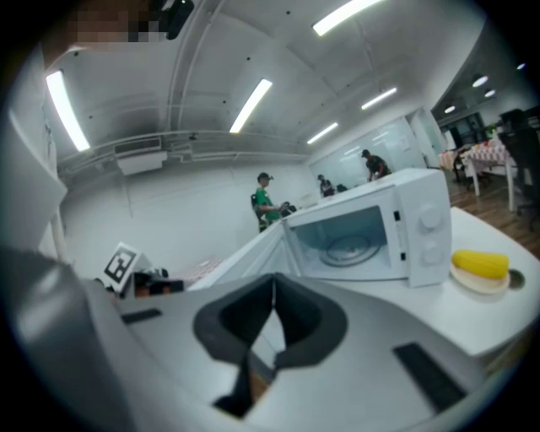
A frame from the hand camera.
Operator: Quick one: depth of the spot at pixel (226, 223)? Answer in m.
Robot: 3.10
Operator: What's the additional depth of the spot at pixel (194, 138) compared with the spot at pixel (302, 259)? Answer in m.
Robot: 1.50
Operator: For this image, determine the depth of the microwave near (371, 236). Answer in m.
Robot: 0.43
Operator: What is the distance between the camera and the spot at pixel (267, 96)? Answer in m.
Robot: 2.57
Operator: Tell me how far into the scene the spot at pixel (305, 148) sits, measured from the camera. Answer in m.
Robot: 5.52
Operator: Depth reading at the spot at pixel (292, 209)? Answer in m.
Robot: 3.35
